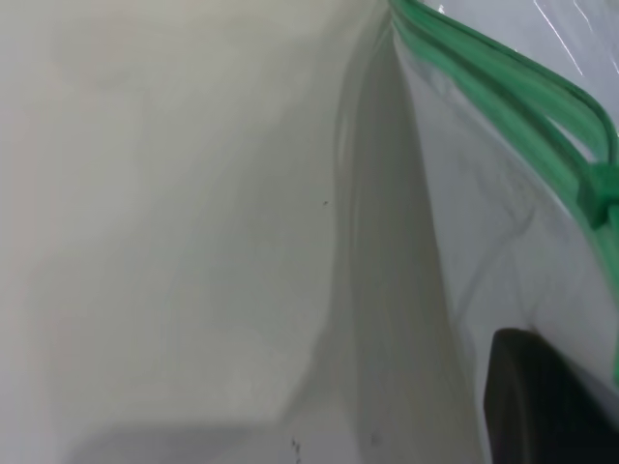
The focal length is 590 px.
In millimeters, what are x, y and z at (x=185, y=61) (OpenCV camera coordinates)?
(-59, -80, 269)

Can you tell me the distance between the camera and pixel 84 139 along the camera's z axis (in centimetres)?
24.6

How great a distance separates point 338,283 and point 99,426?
10.5 cm

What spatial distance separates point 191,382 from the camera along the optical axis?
222 mm

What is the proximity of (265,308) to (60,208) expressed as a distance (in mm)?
89

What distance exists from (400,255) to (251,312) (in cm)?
7.0

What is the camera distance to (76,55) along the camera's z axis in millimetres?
259

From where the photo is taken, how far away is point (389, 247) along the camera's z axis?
0.26 m

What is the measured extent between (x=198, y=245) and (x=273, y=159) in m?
0.05

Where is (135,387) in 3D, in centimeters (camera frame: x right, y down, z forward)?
(-6.6, 5.5, 21.9)

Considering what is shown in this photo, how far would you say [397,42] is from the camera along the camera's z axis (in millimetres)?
294

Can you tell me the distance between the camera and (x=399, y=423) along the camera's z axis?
0.768 ft

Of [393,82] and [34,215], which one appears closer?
[34,215]

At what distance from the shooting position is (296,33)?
28.5 cm

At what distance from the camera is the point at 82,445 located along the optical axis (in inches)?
8.30

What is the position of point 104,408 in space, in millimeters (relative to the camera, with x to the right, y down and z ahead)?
(-76, 61, 216)

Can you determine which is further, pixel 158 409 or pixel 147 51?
pixel 147 51

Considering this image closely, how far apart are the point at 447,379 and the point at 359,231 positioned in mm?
72

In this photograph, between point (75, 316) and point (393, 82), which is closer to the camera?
point (75, 316)

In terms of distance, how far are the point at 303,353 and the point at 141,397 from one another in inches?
2.44

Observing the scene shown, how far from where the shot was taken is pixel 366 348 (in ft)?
0.79
